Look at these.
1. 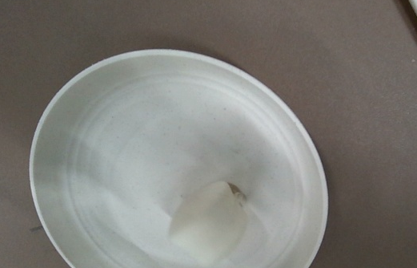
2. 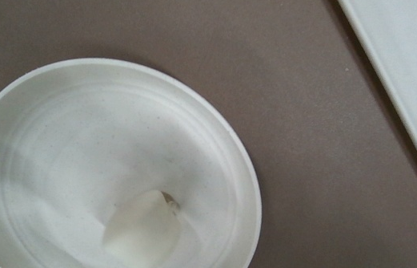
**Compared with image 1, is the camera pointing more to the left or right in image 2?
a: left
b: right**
b

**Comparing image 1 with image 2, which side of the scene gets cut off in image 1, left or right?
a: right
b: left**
a

